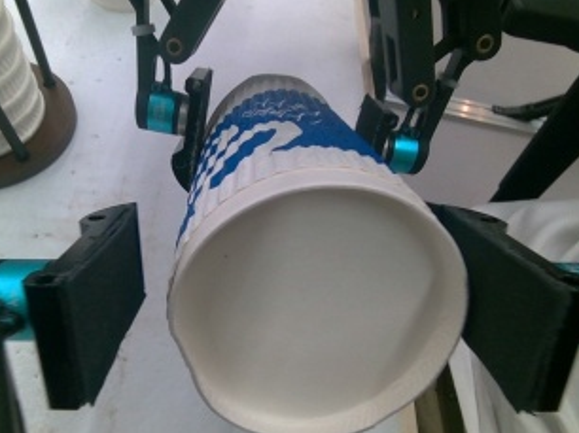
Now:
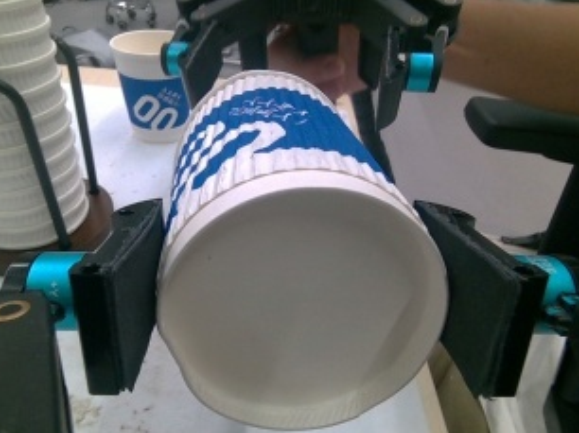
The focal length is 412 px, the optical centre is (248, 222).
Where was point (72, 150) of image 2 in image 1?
[13, 40]
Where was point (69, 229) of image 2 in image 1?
[23, 137]
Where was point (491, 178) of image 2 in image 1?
hidden
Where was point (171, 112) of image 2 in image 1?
out of view
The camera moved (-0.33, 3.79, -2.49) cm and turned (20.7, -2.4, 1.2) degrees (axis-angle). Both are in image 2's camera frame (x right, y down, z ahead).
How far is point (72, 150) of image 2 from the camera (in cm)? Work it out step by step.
In image 1: (13, 40)
Lens distortion: small
With the camera's turn undone = (13, 40) rotated by (-20.7, 2.4, -1.2) degrees = (51, 206)
Disparity in y = 206 - 150 = 56 px
Pixels from centre = 206 - 222 = -16 px
Depth = (focal length · move down - pixels from centre · move ahead) / disparity = (412 · 3.79 - (-16) · (-2.49)) / 56 = (1561.48 - 39.84) / 56 = 1521.64 / 56 = 27.2 cm
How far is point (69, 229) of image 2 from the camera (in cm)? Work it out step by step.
In image 1: (23, 137)
Lens distortion: small
With the camera's turn undone = (23, 137) rotated by (-20.7, 2.4, -1.2) degrees = (46, 292)
Disparity in y = 292 - 229 = 63 px
Pixels from centre = 292 - 222 = 70 px
Depth = (focal length · move down - pixels from centre · move ahead) / disparity = (412 · 3.79 - 70 · (-2.49)) / 63 = (1561.48 - (-174.3)) / 63 = 1735.78 / 63 = 27.6 cm
